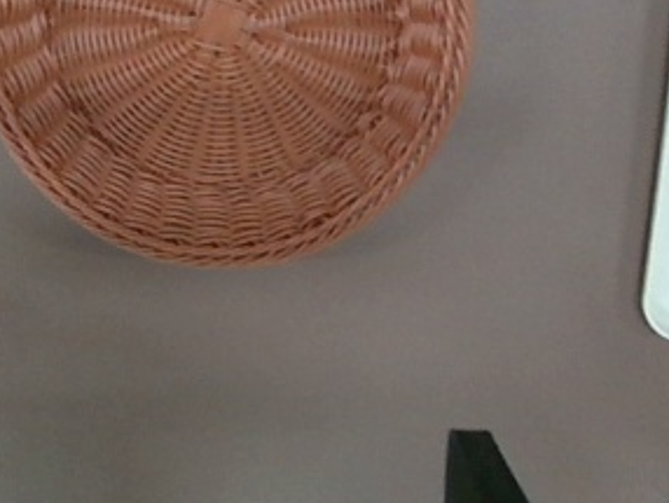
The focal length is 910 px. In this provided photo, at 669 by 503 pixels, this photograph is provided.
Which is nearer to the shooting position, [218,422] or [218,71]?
[218,71]

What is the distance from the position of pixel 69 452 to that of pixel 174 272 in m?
0.163

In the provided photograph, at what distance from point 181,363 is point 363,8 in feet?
0.917

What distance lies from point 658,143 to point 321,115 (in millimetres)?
229

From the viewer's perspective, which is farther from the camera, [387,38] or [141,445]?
[141,445]

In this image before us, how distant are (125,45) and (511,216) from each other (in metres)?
0.283

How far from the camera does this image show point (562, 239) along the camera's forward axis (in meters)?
0.643

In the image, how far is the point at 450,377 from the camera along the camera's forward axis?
2.210 feet

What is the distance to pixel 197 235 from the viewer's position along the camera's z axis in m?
0.572

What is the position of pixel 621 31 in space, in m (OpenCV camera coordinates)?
(0.185, -0.143, 0.593)

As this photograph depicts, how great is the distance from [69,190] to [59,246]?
0.078 metres

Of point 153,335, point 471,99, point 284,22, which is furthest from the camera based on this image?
point 153,335

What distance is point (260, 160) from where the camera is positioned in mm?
587

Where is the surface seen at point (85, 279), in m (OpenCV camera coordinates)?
(-0.172, 0.019, 0.620)

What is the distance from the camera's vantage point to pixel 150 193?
576 millimetres

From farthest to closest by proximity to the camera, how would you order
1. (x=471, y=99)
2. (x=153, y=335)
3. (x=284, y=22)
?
1. (x=153, y=335)
2. (x=471, y=99)
3. (x=284, y=22)

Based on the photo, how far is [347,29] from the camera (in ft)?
1.840

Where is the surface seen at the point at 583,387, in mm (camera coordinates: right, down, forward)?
(178, 96, 686)

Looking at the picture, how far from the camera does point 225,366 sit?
65.4cm

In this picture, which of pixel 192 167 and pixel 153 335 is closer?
pixel 192 167

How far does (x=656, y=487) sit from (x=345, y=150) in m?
0.362

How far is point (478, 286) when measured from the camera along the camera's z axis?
25.57 inches

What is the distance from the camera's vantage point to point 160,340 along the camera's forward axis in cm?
64.2
